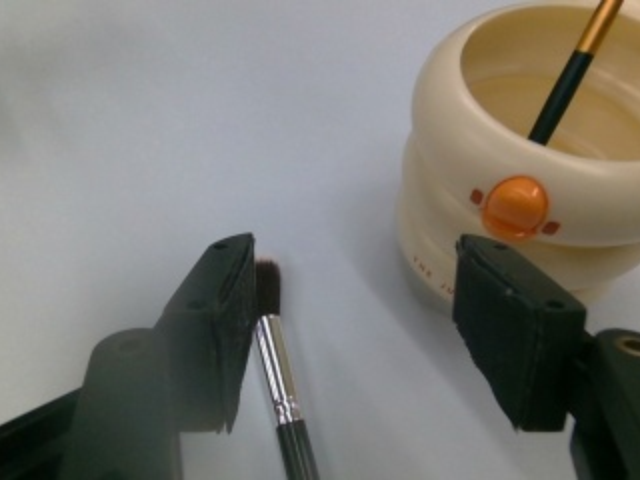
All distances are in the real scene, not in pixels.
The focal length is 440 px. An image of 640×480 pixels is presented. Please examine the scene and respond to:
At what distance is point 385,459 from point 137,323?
0.127 m

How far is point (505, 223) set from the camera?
13.1 centimetres

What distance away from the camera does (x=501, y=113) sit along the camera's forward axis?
0.641ft

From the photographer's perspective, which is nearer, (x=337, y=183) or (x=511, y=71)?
(x=511, y=71)

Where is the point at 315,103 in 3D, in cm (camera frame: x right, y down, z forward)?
(-0.3, -8.9, 28.2)

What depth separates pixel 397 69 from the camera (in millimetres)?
296

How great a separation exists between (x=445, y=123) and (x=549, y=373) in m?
0.090

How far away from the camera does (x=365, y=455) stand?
17.2 cm

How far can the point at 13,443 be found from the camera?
0.061 m

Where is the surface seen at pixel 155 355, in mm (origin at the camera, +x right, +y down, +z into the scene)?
(-25, 17, 66)

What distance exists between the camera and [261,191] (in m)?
0.246

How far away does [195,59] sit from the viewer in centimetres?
31.2

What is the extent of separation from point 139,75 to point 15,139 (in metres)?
0.090

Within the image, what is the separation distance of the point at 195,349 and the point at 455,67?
123 millimetres

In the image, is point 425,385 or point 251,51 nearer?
point 425,385

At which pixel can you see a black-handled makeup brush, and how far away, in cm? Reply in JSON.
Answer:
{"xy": [283, 369], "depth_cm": 18.6}

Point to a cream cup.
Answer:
[579, 151]

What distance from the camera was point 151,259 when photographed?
22.5cm

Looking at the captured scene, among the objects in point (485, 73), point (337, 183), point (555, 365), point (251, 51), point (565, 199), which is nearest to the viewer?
point (555, 365)
